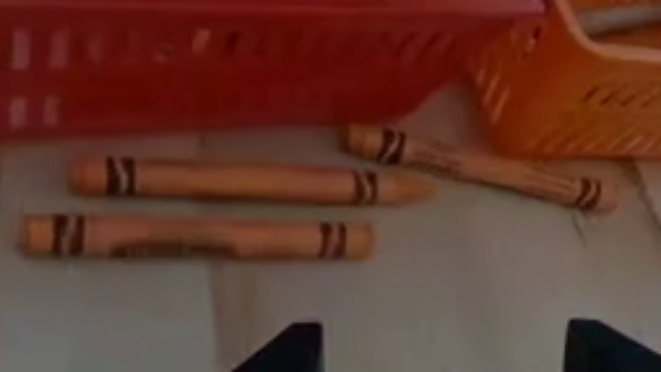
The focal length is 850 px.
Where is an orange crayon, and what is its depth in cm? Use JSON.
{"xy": [58, 235], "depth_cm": 18.2}
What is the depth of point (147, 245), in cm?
18.9
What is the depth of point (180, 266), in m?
0.193
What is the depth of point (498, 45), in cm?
23.1
